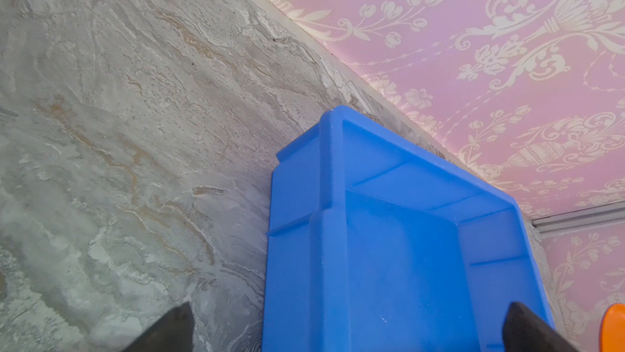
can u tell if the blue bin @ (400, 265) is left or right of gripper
It's right for the blue bin @ (400, 265).
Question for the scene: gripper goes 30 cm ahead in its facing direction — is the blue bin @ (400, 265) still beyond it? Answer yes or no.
no
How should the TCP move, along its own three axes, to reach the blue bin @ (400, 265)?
Shift 6.3 cm to the right, 19.9 cm down and 20.5 cm forward.
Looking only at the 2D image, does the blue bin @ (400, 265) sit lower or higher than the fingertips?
The blue bin @ (400, 265) is higher in the 2D image.
